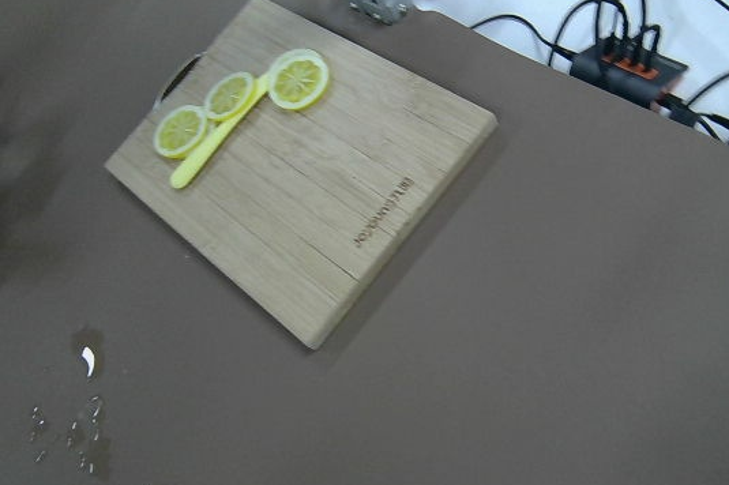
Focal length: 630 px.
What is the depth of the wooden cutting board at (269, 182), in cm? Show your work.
Real size ≈ 23.7 cm
Opposite edges: (208, 259), (372, 54)
Size in pixels = √((372 - 208)² + (259 - 54)²) = 263 px
Distance = focal length · real size / size in pixels = 630 · 23.7 / 263 = 56.8 cm
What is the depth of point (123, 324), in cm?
57.4
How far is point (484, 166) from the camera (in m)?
0.516
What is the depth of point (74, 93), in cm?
72.8
